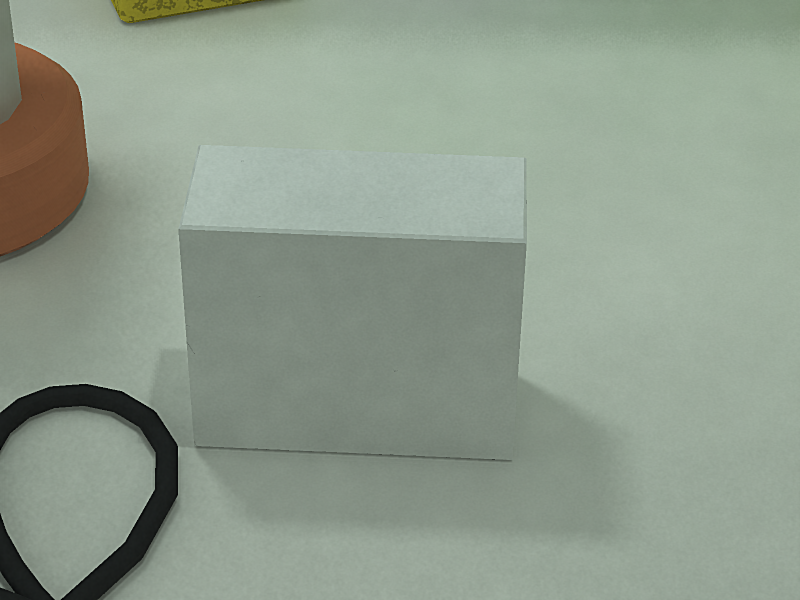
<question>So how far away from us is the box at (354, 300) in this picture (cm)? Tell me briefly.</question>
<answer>Maybe 48.8 cm.</answer>
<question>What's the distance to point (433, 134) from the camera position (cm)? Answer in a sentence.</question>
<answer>The camera is 64.6 cm from point (433, 134).</answer>
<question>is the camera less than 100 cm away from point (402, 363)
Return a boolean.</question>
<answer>True</answer>
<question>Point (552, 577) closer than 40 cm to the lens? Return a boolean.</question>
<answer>False</answer>
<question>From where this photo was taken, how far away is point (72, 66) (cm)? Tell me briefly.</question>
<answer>67.7 cm or so.</answer>
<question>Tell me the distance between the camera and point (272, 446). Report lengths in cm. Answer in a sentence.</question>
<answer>The camera is 52.1 cm from point (272, 446).</answer>
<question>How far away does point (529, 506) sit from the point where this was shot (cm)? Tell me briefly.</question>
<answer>Estimated at 50.7 cm.</answer>
